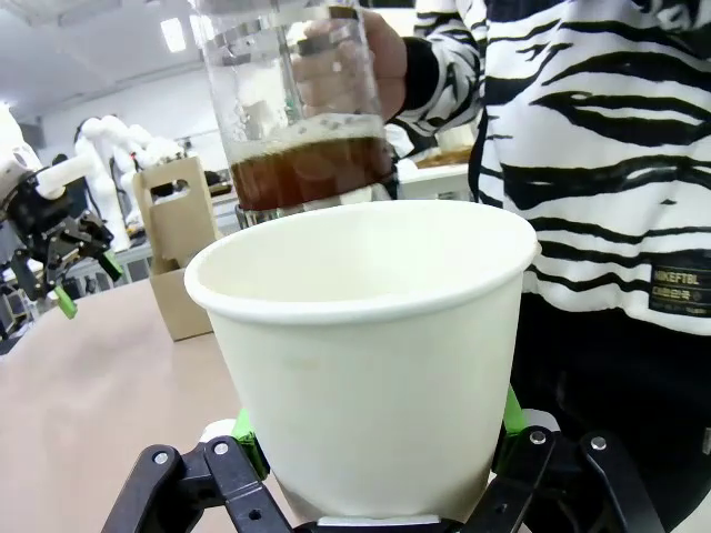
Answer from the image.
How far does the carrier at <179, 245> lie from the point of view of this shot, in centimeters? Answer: 54.6 centimeters
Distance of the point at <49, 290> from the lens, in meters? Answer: 0.373 meters
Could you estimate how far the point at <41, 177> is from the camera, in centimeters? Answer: 33.5 centimeters
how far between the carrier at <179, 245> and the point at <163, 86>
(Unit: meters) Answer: 6.189 meters
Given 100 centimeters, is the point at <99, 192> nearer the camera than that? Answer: no
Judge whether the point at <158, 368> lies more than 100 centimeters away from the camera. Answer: no
